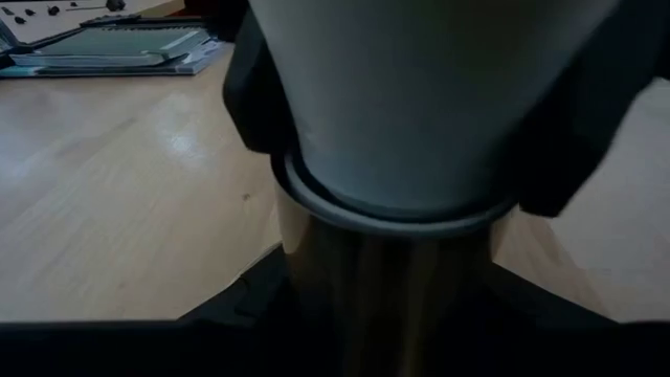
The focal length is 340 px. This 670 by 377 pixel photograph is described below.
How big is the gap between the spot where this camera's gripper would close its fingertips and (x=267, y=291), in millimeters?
48

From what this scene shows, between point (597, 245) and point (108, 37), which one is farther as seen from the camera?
point (108, 37)

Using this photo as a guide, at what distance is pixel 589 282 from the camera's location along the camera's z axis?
125 mm

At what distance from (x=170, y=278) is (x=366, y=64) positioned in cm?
12.6

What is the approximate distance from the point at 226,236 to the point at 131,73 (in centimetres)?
29.0

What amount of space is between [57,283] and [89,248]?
0.019 m

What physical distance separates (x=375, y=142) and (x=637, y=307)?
0.128m

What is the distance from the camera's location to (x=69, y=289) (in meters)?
0.131

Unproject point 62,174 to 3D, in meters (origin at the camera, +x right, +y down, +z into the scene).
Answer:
(-0.164, -0.010, 0.200)

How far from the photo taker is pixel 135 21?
494 mm

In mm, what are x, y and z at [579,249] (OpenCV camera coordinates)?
(99, 24, 138)

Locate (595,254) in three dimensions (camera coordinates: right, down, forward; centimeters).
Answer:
(10.4, 2.6, 13.5)

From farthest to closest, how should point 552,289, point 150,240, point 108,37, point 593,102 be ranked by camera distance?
point 108,37 → point 150,240 → point 552,289 → point 593,102

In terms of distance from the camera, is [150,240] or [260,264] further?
[150,240]

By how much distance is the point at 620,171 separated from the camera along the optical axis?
18.2 centimetres

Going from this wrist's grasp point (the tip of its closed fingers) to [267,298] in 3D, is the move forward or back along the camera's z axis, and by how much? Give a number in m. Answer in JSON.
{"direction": "back", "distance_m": 0.044}

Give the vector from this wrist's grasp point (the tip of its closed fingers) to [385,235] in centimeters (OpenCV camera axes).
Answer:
(-0.3, -1.2, -5.7)

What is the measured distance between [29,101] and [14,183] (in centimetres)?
16.0

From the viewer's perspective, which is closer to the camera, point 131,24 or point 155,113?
point 155,113

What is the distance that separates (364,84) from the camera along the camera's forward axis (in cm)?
4.4

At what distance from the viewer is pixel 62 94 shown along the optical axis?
0.310 meters

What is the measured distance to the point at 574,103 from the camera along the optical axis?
41 mm

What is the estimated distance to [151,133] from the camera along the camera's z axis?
239 mm

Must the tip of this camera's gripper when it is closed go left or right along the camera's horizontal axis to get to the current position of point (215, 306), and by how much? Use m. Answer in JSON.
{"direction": "left", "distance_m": 0.033}

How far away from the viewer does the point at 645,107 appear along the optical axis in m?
0.245

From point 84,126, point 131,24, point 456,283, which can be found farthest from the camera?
point 131,24

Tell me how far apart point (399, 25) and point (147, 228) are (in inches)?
6.21
